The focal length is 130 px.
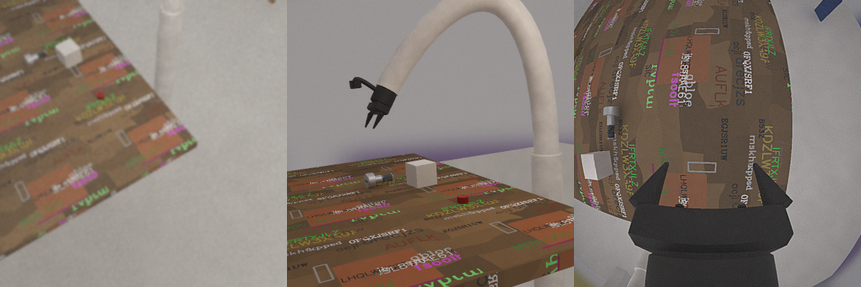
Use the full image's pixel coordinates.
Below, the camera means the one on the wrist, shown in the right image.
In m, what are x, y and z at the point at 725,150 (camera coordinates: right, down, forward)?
(0.014, 0.012, 0.240)

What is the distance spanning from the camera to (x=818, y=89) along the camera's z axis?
1.13 metres

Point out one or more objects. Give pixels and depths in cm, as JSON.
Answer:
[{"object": "cube", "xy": [597, 165], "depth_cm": 18.9}, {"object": "bolt", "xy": [611, 119], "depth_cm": 20.6}]

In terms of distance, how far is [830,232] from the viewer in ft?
4.32

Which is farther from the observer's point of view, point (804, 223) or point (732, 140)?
point (804, 223)

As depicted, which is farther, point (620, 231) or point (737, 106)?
point (620, 231)

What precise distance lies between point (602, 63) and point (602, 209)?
0.41 metres

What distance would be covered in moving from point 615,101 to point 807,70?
171.2 cm

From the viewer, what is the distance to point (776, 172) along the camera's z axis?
24.6 centimetres

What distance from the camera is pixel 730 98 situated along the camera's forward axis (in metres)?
0.23

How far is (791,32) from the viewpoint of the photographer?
3.511 feet

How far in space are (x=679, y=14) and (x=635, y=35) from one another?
125 mm

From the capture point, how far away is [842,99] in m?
1.15

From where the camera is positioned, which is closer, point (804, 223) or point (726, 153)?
point (726, 153)

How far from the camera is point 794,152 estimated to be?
3.877 feet

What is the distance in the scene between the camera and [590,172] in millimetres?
183

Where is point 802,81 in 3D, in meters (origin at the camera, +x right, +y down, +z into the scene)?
(0.927, -0.669, 1.126)

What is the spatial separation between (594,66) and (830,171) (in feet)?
6.86
